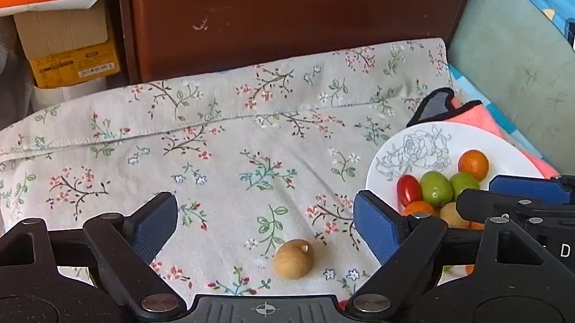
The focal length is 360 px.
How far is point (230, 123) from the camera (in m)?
0.35
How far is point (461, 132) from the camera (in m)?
0.34
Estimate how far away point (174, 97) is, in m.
0.33
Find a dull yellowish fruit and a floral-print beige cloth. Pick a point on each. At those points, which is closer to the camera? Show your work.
Dull yellowish fruit: pixel (294, 259), depth: about 22.3 cm
Floral-print beige cloth: pixel (265, 153), depth: about 32.6 cm
Depths: 22.3 < 32.6
Closer to the camera: dull yellowish fruit
